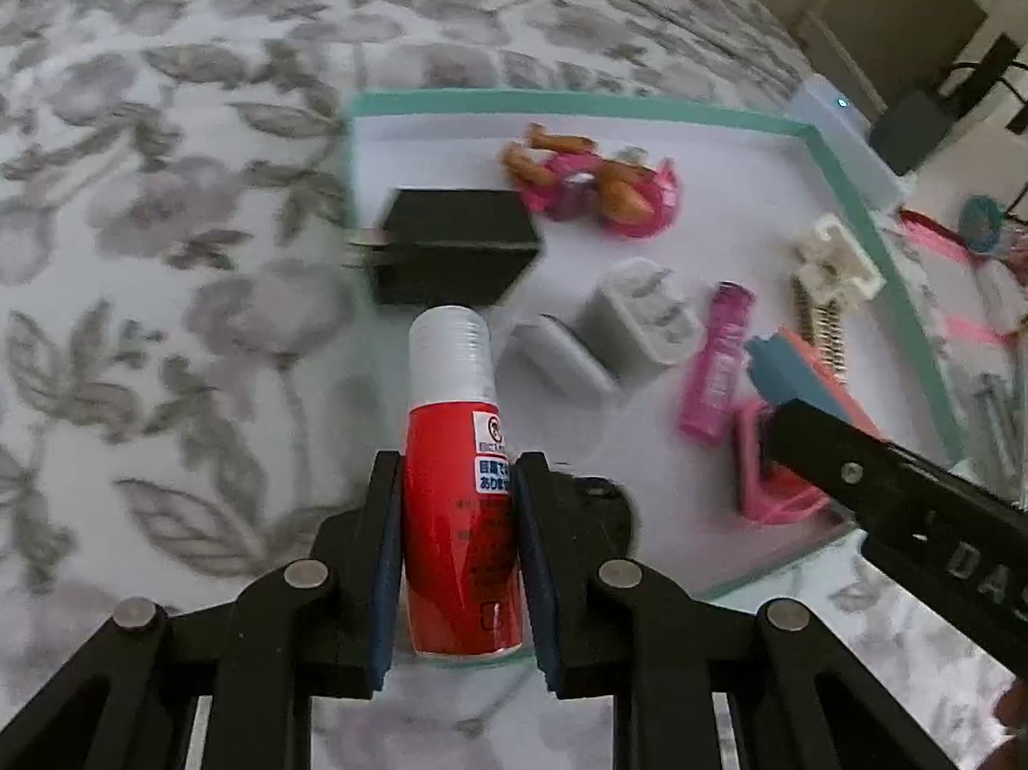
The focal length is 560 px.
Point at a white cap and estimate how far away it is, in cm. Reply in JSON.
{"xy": [448, 338], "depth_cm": 12.3}
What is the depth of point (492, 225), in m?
0.191
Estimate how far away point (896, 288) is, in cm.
25.0
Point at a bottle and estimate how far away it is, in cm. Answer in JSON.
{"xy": [464, 594], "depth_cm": 9.6}
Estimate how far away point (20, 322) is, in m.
0.193
